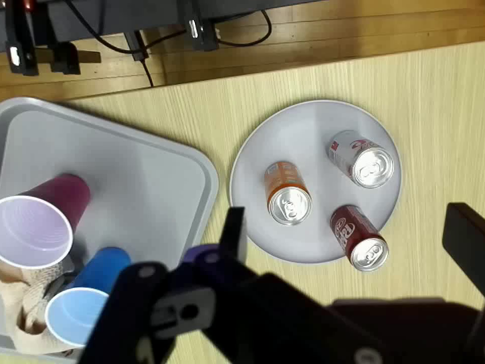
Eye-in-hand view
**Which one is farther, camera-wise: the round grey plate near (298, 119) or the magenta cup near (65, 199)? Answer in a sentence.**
Between the round grey plate near (298, 119) and the magenta cup near (65, 199), the more distant from the lens is the round grey plate.

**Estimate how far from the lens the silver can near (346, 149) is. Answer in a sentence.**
The distance from the camera to the silver can near (346, 149) is 48.7 cm.

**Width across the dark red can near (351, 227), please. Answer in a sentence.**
To fit around the dark red can near (351, 227), the fingers should spread 5.3 cm.

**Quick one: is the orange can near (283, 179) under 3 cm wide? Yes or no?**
No.

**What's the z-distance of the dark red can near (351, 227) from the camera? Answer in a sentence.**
The estimated depth of the dark red can near (351, 227) from the camera is 52.3 cm.

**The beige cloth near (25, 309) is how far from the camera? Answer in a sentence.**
Looking through the camera, the beige cloth near (25, 309) is about 51.1 cm away.

